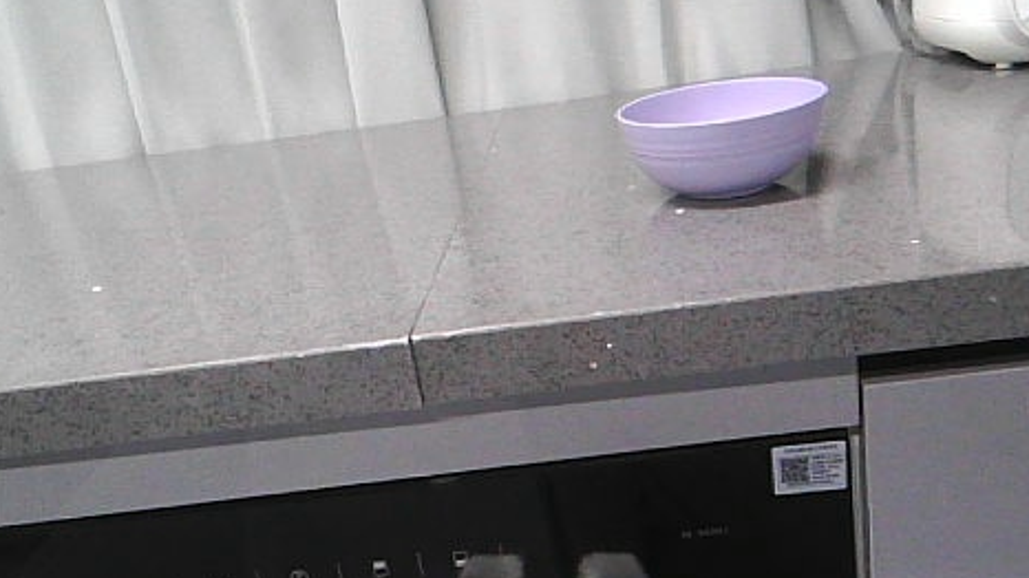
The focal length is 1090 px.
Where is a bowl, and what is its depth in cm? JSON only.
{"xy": [714, 137], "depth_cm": 65.1}
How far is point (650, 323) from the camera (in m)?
0.547
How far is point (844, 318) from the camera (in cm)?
54.2
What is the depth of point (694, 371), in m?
0.557
